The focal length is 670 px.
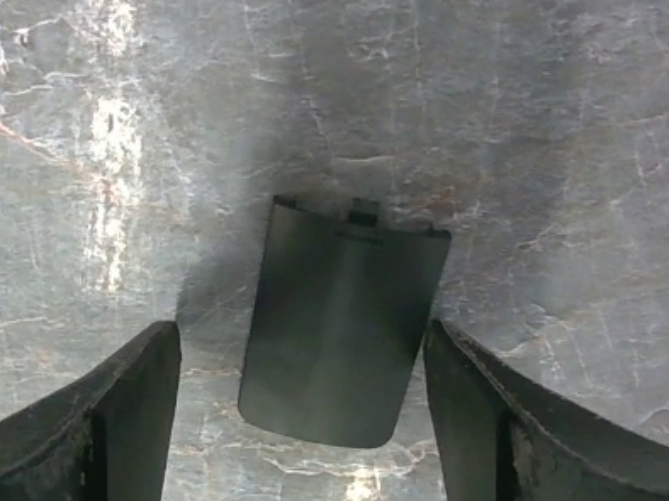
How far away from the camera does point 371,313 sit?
5.68 inches

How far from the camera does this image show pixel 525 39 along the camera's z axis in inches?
5.05

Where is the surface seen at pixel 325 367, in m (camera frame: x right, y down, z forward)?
(-0.002, 0.026, 0.149)

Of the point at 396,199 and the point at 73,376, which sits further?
the point at 73,376

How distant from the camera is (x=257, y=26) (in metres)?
0.129

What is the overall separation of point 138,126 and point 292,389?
0.067 metres

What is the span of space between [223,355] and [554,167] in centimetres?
8.5

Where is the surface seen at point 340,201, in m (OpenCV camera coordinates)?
(0.001, -0.010, 0.141)

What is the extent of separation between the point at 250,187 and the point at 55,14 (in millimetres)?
52

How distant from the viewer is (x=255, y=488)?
0.564 ft

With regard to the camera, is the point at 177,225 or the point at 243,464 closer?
the point at 177,225

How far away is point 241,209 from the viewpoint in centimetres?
14.3

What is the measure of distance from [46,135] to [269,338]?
0.213ft

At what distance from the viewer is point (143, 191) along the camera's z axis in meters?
0.143

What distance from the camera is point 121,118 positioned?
0.449 feet

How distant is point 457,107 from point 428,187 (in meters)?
0.017

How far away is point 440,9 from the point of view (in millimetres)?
127

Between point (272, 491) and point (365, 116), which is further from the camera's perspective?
point (272, 491)

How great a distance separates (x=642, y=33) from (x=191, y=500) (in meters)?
0.152

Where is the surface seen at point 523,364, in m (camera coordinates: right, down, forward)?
(0.044, 0.026, 0.155)

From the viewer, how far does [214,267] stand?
149 millimetres
